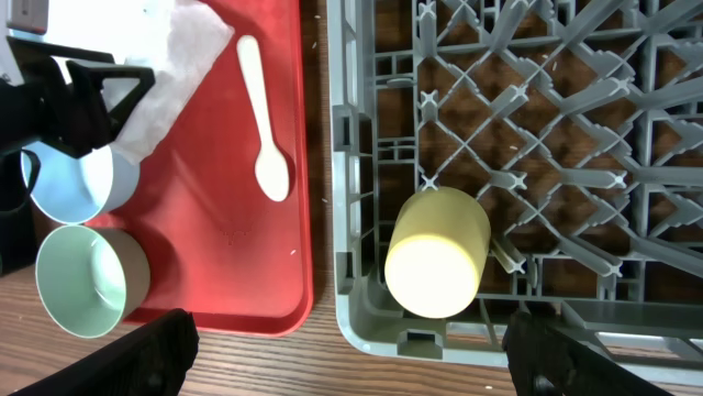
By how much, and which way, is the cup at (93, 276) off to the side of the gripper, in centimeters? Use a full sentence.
The lateral move that lines the hand up with the cup at (93, 276) is 30 centimetres left.
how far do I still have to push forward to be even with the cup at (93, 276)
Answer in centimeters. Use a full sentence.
Along the gripper's pointing direction, the cup at (93, 276) lies ahead of the fingertips by 26 centimetres.
